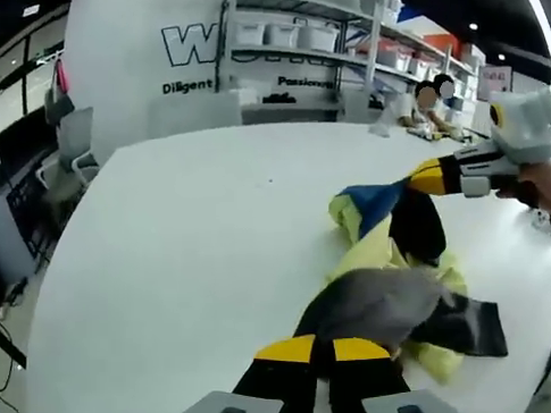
what is distance of pixel column 437, row 191 to the camera 0.21 m.
what is distance of pixel column 406, row 199 to the camera 0.25 m.
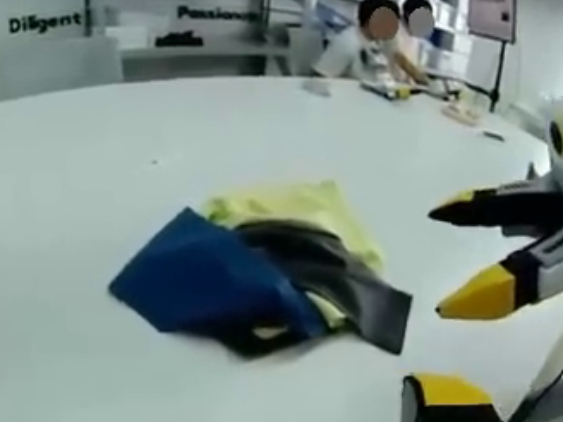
what is distance of the crumpled garment @ column 254, row 277 to the camera 0.30 m.
what is distance of pixel column 381, row 91 to the camera 1.34 m.
